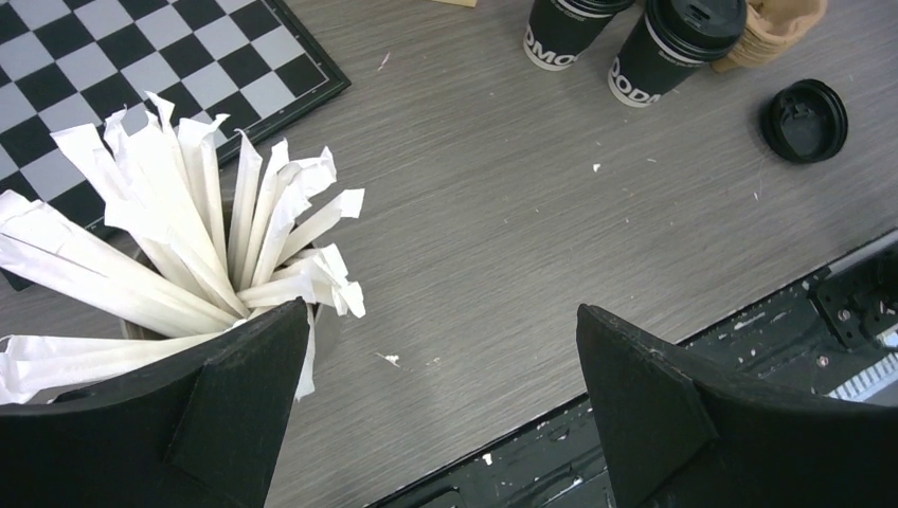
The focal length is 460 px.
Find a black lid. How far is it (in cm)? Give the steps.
Location: (806, 115)
Endpoints: (768, 144), (843, 103)
Apparent size = sqrt((843 - 768)**2 + (144 - 103)**2) = 85 px
Physical size ~ 9.5 cm
Depth = focal length * physical size / apparent size = 460 * 9.5 / 85 = 51.4 cm
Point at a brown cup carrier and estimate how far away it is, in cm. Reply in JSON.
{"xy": [780, 21], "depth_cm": 49.0}
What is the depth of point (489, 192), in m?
0.446
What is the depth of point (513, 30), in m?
0.492
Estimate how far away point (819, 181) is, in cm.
51.1
